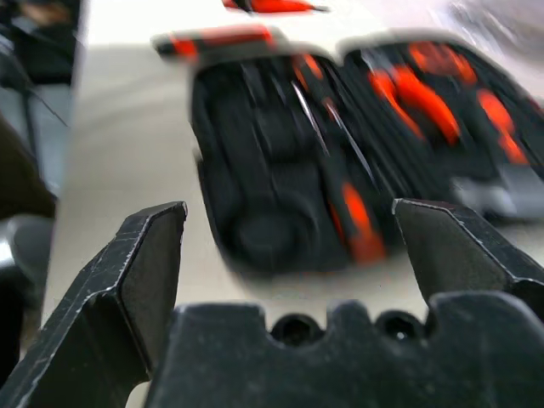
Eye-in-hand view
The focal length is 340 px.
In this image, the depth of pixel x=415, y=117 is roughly 27 centimeters.
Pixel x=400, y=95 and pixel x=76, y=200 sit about 27 centimeters from each other.
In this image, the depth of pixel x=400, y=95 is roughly 29 centimeters.
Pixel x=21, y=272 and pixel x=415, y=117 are 38 centimeters apart.
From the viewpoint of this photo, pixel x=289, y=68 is 32 centimeters away.
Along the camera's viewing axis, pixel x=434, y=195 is 21 centimeters out.
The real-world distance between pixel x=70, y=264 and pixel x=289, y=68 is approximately 24 centimeters.
